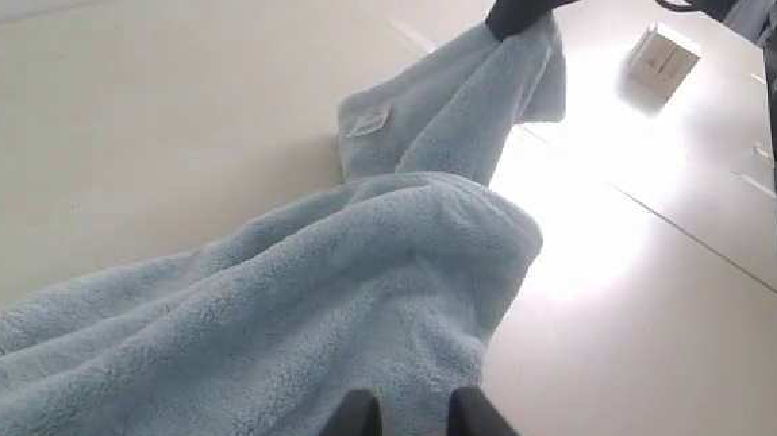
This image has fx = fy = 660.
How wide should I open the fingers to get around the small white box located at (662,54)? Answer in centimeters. 9.0 centimeters
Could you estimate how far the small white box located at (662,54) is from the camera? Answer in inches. 41.0 inches
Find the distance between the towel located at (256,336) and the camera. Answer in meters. 0.310 meters
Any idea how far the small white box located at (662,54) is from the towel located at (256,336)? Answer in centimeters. 94.7 centimeters
